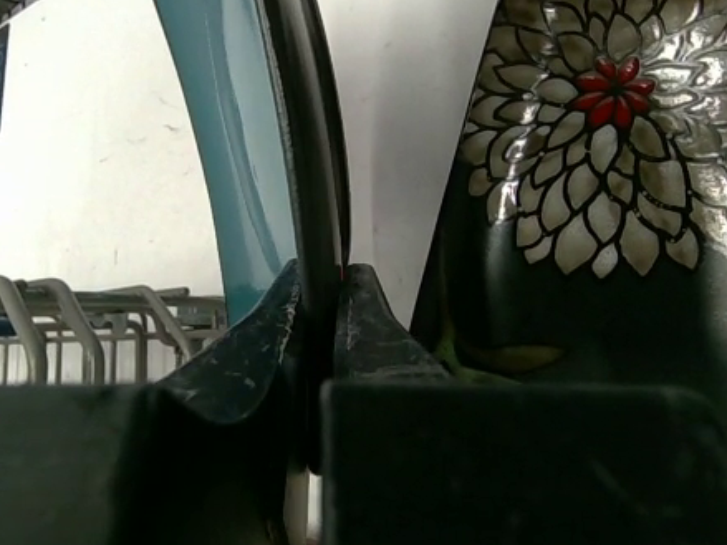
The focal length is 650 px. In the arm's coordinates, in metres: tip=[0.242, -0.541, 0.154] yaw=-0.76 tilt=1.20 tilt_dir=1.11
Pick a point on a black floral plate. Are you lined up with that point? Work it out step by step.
Black floral plate: at (669, 214)
Spot straight below the gripper: (546, 305)
Offset right in the image ≈ 0.047 m
Offset up in the image ≈ 0.031 m
Image right, in the arm's axes = (cos(yaw), sin(yaw)) = (cos(-0.76), sin(-0.76)) = (0.725, -0.689)
Image up, in the arm's axes = (-sin(yaw), cos(yaw)) = (0.689, 0.725)
Move = offset right × image right + offset up × image up = 0.047 × (0.725, -0.689) + 0.031 × (0.689, 0.725) = (0.055, -0.010) m
Goal = tip + move = (0.242, -0.541) + (0.055, -0.010) = (0.297, -0.551) m
Length of the move = √(0.055² + (-0.010)²) = 0.056 m
Lined up (within 0.02 m)? 0.056 ≥ 0.02, so no
